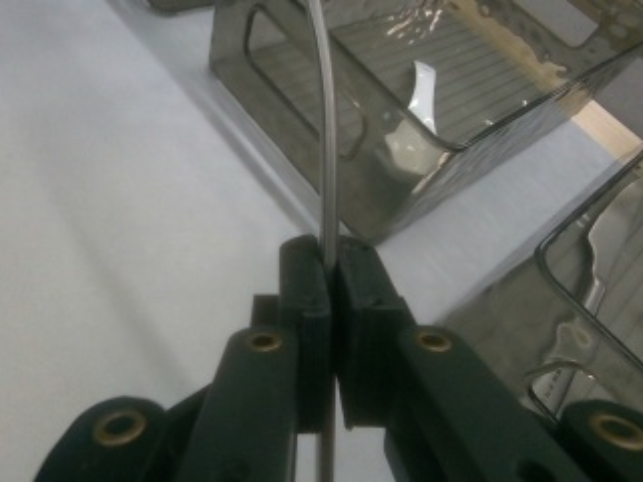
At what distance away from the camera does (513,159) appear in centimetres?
30.4

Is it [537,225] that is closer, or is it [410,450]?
[410,450]

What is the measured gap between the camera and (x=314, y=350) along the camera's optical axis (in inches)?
2.92

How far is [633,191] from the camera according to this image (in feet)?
1.067

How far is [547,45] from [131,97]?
31.8cm

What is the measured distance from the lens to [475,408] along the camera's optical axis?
5.5 cm

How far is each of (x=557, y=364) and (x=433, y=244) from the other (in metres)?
0.095

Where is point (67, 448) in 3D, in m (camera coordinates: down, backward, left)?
(0.025, -0.049, 0.030)

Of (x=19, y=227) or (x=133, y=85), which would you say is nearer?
(x=19, y=227)

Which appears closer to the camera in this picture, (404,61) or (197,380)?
(197,380)

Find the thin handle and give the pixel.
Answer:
[328,121]

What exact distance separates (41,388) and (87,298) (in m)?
0.037

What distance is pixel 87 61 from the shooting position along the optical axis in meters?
0.230

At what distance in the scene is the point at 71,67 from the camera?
0.736 ft

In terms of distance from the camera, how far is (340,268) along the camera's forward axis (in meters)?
0.087

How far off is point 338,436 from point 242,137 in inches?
6.18

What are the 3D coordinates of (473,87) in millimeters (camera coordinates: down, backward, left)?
(-114, -333, -112)

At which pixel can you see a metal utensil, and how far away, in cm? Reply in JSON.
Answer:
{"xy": [595, 292], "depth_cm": 26.2}

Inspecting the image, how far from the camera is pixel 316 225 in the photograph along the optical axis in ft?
0.733
